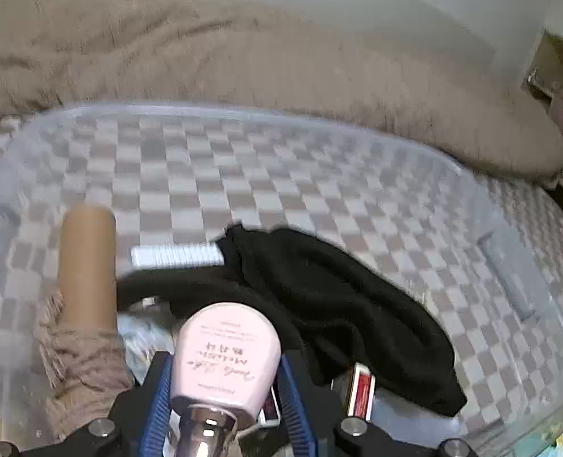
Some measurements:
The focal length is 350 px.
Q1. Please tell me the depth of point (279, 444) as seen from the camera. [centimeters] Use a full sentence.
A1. Looking through the camera, point (279, 444) is about 19.7cm away.

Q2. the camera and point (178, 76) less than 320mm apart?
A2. Nope.

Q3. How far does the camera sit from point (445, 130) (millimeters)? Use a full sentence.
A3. The distance from the camera to point (445, 130) is 788mm.

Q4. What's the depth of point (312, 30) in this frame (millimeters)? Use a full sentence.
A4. Along the camera's viewing axis, point (312, 30) is 754mm out.

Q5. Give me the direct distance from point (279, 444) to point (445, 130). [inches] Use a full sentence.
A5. In the real scene, point (279, 444) and point (445, 130) are separated by 32.3in, point to point.

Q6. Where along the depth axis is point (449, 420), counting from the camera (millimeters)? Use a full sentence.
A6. In this image, the depth of point (449, 420) is roughly 246mm.

